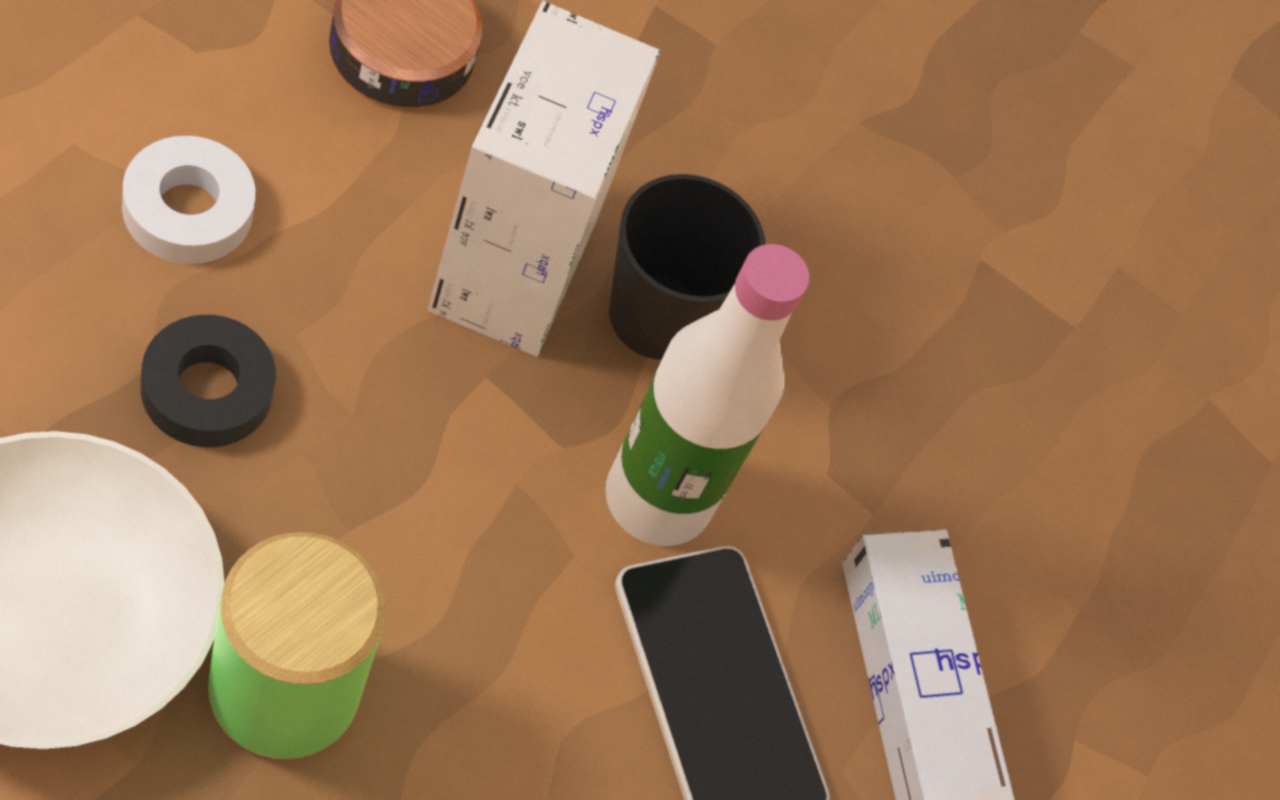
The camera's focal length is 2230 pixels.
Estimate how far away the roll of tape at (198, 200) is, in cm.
116.6
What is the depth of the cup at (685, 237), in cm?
123.1
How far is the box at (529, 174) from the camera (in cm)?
108.4
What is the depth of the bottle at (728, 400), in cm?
106.9
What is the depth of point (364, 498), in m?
1.159
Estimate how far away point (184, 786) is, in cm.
106.7
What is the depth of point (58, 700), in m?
1.068
